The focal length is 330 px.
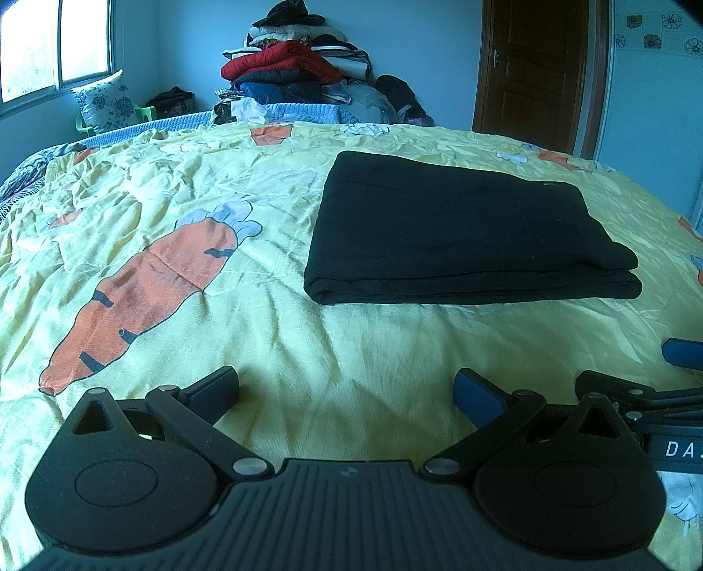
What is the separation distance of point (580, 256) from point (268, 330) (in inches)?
8.31

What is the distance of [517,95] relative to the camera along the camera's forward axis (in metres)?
1.805

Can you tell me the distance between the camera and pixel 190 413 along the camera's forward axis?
78mm

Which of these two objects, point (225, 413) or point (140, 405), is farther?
point (225, 413)

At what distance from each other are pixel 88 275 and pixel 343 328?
21.1 centimetres

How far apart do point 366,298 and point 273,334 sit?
0.055 metres

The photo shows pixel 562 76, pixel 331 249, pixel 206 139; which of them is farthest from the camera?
pixel 562 76

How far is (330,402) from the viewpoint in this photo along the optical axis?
0.135 metres

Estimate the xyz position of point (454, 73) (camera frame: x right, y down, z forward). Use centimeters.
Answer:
(75.8, -158.7, 185.3)

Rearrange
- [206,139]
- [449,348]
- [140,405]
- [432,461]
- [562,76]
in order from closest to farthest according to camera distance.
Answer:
1. [432,461]
2. [140,405]
3. [449,348]
4. [206,139]
5. [562,76]

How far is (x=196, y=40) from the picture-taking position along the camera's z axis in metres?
1.799

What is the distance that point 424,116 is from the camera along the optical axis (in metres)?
1.960

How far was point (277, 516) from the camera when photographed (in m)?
0.046

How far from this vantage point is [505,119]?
1.945 meters

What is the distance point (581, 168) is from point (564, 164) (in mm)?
57

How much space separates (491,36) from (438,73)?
0.512 meters

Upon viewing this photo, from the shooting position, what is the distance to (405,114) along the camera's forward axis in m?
1.876

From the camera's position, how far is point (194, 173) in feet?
1.237

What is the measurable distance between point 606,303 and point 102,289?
0.369 m

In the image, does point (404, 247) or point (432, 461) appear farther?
point (404, 247)

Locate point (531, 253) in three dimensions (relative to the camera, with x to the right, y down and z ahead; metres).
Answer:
(0.120, -0.027, 0.188)

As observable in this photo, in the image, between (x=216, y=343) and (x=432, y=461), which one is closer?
(x=432, y=461)

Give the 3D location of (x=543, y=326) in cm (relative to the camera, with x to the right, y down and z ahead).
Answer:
(11.8, 1.9, 17.2)
